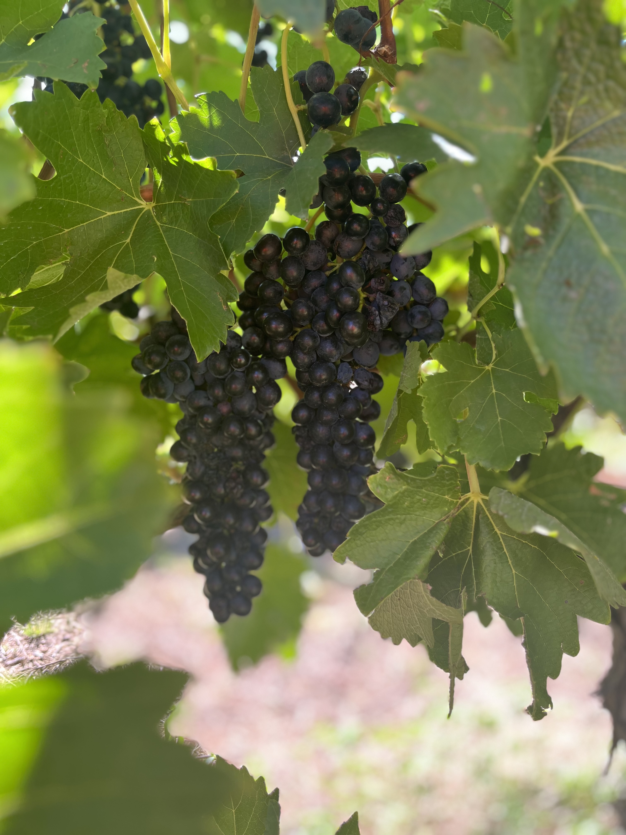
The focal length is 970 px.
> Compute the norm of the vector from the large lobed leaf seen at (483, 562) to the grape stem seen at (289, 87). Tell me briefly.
26.1 centimetres or so.
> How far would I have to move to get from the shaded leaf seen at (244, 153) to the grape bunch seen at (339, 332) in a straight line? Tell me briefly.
About 10.2 centimetres apart.
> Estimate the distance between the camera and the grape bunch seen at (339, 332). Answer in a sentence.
The grape bunch seen at (339, 332) sits about 50.3 centimetres away.
